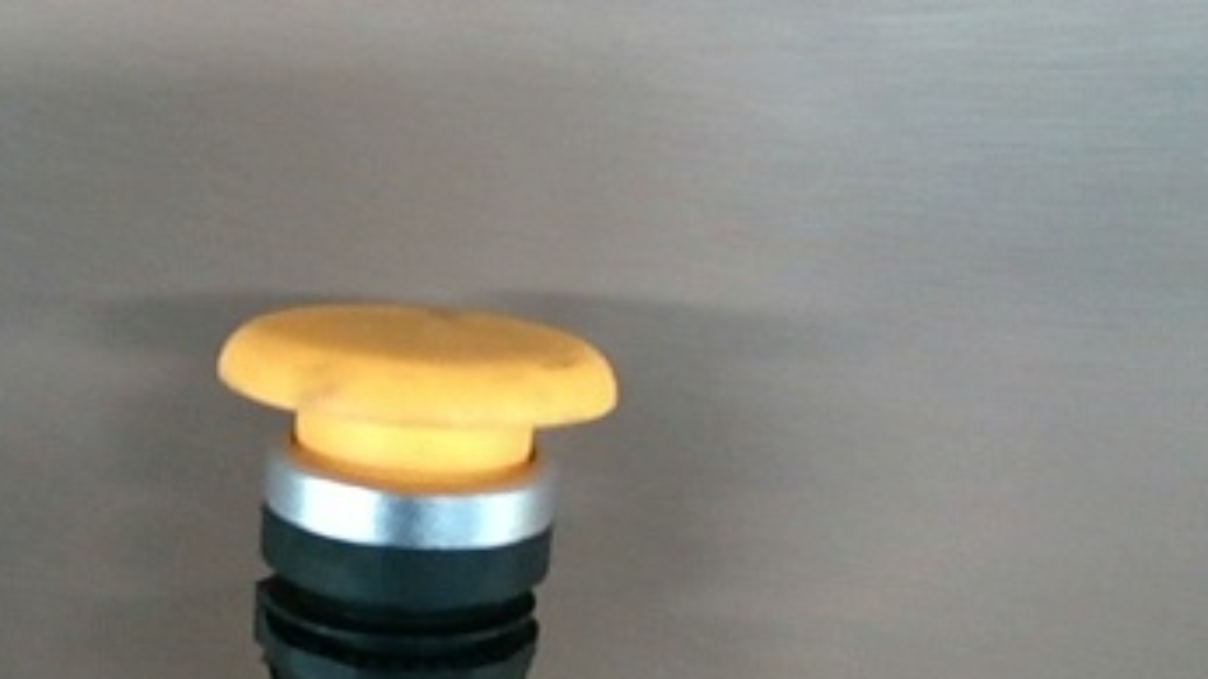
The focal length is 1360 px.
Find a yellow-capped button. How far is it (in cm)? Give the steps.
Location: (407, 397)
Edges: (250, 397), (614, 397)
Span in pixels = 614 - 250 = 364 px
Actual span ~ 3.6 cm
Distance = focal length * actual span / span in pixels = 1360 * 3.6 / 364 = 13.5 cm
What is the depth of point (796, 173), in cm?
16.9
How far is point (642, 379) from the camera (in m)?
0.18
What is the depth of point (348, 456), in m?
0.13
